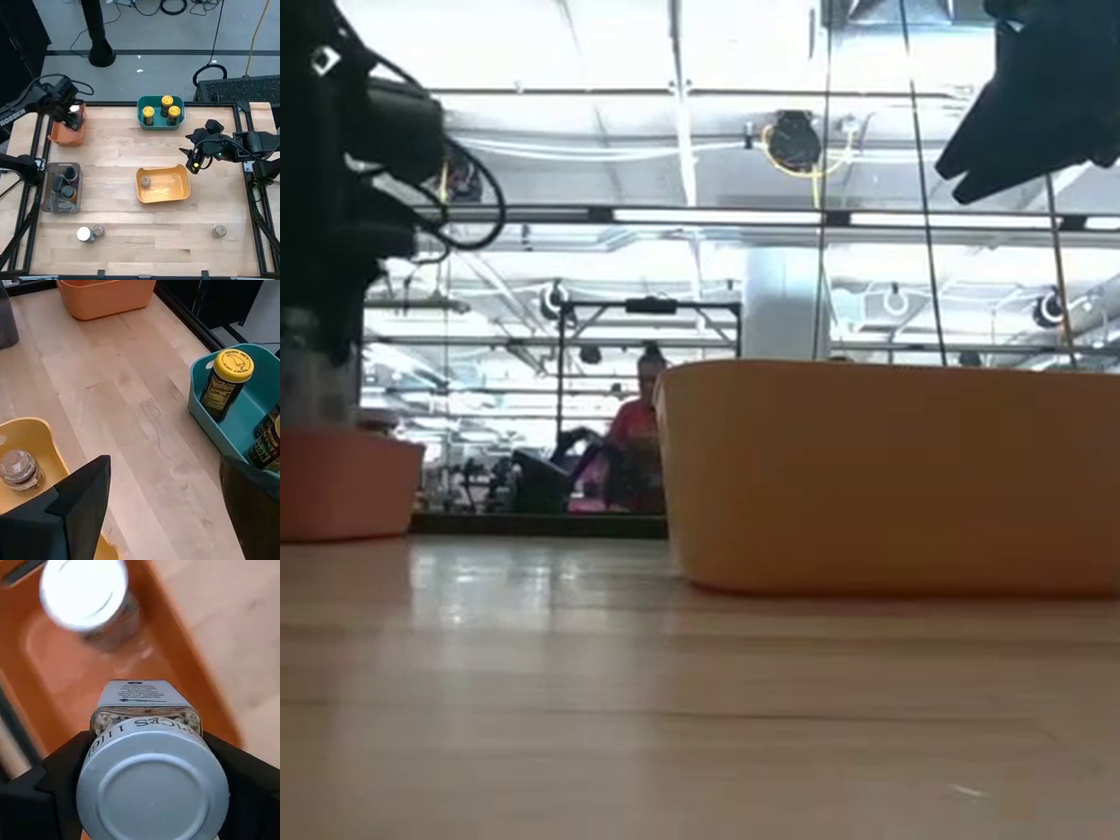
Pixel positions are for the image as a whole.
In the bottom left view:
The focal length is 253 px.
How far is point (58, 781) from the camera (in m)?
0.07
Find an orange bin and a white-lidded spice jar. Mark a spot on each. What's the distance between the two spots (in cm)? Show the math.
Orange bin: pixel (35, 648), depth ≈ 24.5 cm
White-lidded spice jar: pixel (151, 786), depth ≈ 6.7 cm
Difference across the image ≈ 11.6 cm
Depth difference = 24.5 - 6.7 = 17.8 cm
Distance = √(difference across the image² + depth difference²) = √(11.6² + 17.8²) = 21.2 cm
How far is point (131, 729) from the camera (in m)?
0.07
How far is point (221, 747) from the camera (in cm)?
8.6
